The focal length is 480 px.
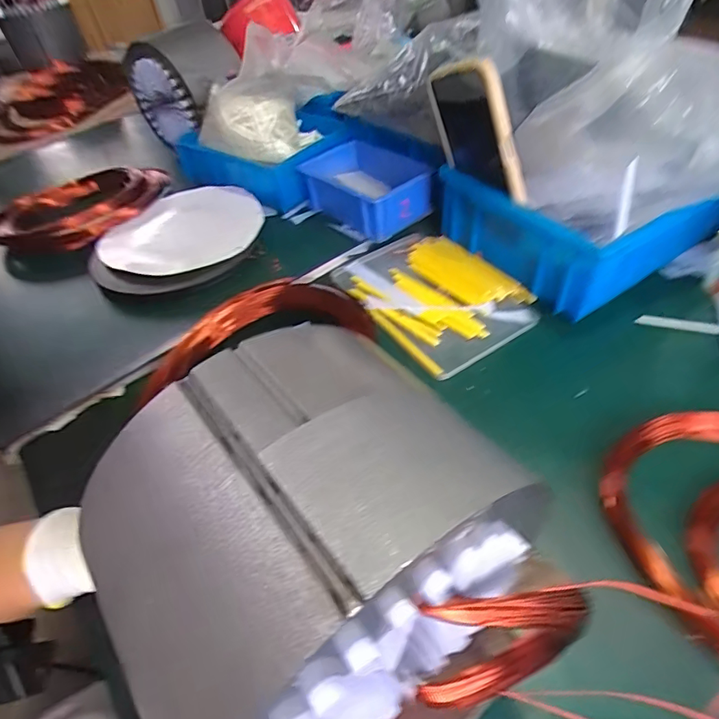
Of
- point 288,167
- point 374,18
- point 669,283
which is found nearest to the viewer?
point 669,283

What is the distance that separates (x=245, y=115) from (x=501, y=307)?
408 mm

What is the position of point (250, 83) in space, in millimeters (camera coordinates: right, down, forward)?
(-135, -342, 594)

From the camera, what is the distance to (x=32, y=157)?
0.891 meters

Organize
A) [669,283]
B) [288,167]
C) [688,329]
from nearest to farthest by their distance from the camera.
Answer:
[688,329], [669,283], [288,167]

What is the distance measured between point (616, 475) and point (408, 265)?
283mm

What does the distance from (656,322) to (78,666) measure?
0.693m

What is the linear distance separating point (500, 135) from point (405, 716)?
406mm

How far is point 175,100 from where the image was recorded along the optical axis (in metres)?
0.705

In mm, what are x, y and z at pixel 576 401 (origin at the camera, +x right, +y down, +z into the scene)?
(172, 34, 381)

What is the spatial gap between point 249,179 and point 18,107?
30.68 inches

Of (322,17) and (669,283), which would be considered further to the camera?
(322,17)

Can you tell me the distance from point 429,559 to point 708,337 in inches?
15.94

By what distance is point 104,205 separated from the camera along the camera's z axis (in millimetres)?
621

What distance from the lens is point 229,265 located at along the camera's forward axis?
516 mm

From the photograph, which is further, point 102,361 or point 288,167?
point 288,167

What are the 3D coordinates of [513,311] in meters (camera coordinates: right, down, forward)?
(0.147, -0.045, 0.457)

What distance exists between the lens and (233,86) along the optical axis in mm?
589

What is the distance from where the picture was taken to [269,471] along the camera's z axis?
0.137 meters

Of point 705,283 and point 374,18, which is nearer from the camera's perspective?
point 705,283

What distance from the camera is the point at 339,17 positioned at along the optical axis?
2.614ft

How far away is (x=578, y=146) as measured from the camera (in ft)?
1.351

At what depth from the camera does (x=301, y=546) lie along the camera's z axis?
0.123 metres
